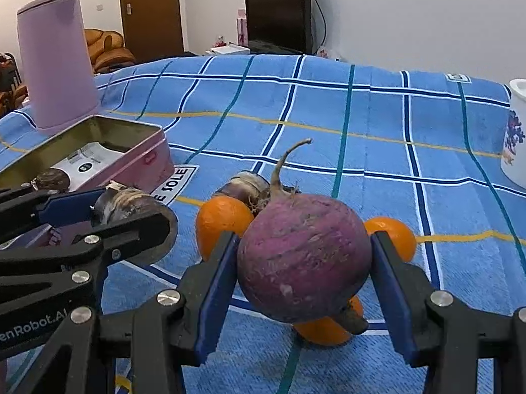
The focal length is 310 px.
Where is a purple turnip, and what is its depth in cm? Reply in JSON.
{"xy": [304, 257], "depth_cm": 9.2}
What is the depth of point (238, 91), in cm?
42.2
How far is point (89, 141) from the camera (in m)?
0.327
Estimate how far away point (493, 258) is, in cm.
17.7
